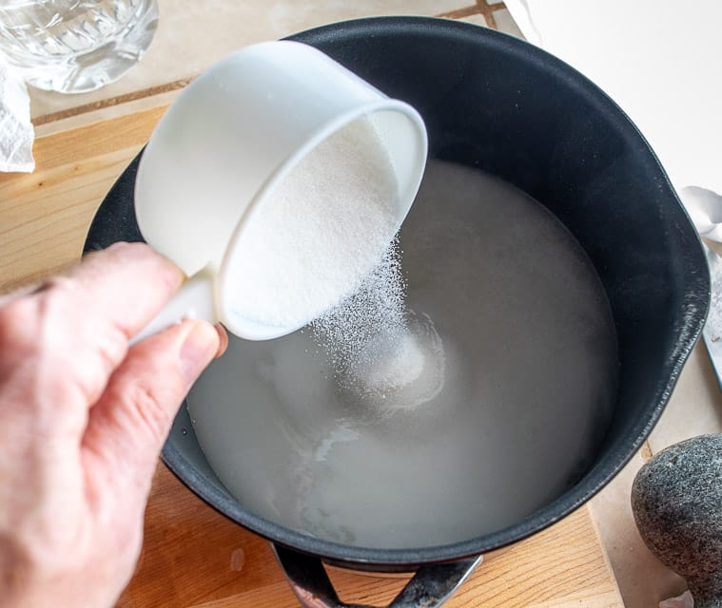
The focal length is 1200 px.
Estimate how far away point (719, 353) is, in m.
0.51
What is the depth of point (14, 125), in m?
0.52
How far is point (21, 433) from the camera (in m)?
0.32
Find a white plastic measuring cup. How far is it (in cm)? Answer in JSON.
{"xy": [249, 163], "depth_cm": 36.2}
